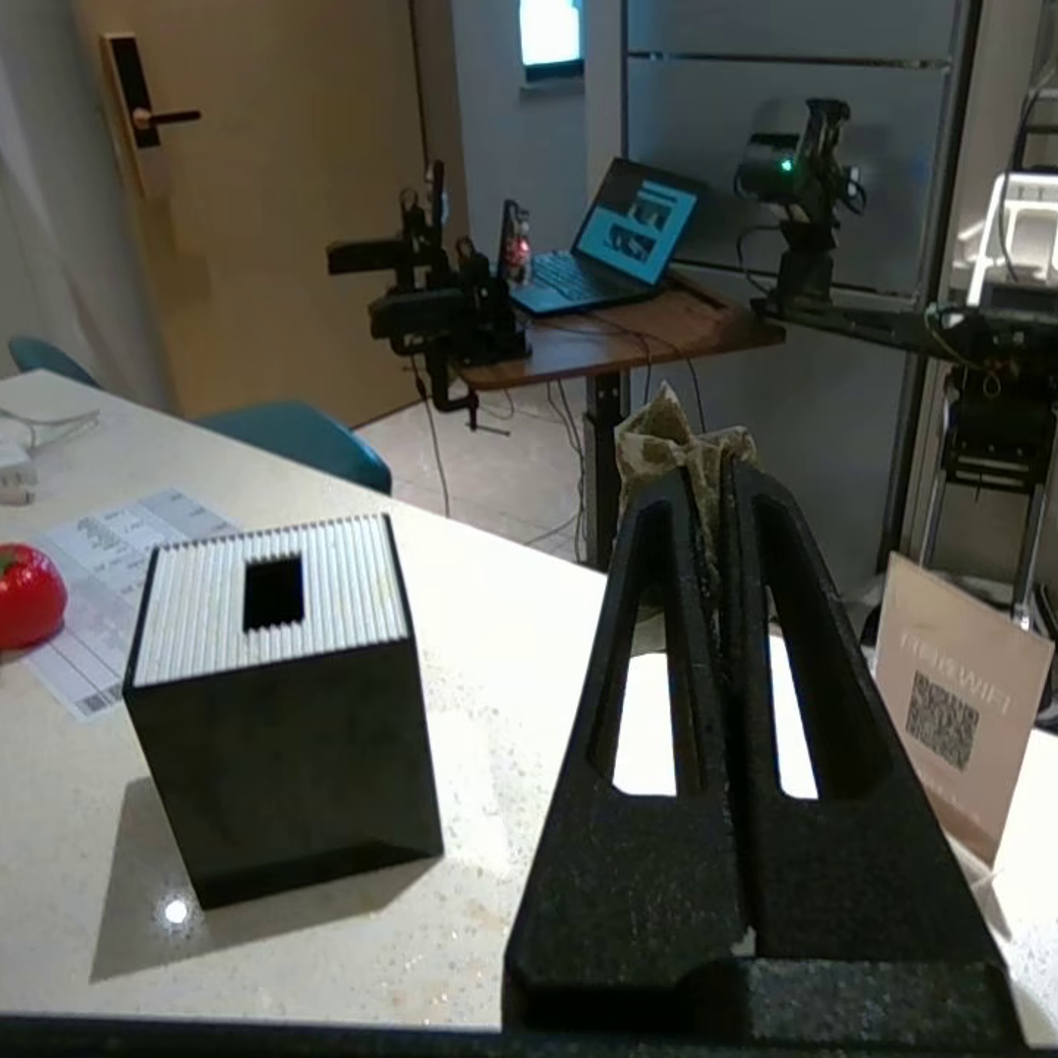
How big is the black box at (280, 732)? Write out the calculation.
Physical size ≈ 19.8 cm
Edges: (246, 535), (307, 884)
Size in pixels = √((307 - 246)² + (884 - 535)²) = 354 px
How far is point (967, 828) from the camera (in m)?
0.515
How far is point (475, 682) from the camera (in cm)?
66.9
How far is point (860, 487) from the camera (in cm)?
170.0
